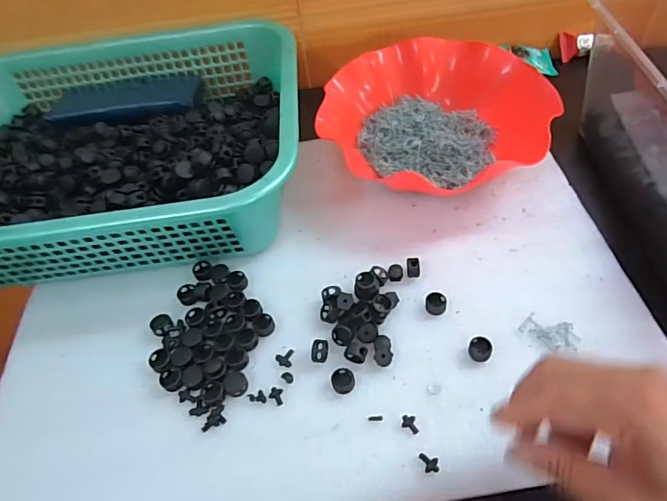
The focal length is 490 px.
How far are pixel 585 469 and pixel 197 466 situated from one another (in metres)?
0.252

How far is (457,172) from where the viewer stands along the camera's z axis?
47.5 centimetres

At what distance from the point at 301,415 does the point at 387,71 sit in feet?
1.230

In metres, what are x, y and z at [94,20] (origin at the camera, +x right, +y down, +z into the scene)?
(-0.270, -0.262, 0.557)

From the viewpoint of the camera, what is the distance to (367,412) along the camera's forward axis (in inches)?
14.22

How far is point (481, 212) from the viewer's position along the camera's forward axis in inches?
18.23

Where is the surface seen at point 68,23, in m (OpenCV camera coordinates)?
(-0.305, -0.262, 0.568)

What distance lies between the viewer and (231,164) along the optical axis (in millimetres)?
437

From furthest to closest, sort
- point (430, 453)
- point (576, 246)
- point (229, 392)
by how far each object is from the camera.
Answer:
1. point (576, 246)
2. point (229, 392)
3. point (430, 453)

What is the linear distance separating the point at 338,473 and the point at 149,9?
52.1 centimetres

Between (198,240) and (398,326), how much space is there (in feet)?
0.602

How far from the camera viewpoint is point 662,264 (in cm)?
39.8

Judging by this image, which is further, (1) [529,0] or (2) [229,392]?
(1) [529,0]

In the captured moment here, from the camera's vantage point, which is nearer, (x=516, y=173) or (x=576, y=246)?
(x=576, y=246)

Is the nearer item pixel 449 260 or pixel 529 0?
pixel 449 260

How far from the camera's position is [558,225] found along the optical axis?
1.448 feet

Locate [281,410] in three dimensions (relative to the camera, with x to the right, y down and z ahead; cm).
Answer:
(-3.8, 11.7, 37.2)

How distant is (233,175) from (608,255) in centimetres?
33.3

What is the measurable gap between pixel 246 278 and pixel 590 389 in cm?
29.3

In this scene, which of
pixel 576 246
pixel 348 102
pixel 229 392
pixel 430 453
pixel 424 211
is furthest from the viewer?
pixel 348 102

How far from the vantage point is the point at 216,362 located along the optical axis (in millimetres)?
390

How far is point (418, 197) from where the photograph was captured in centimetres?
47.9

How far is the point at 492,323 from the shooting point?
391 millimetres
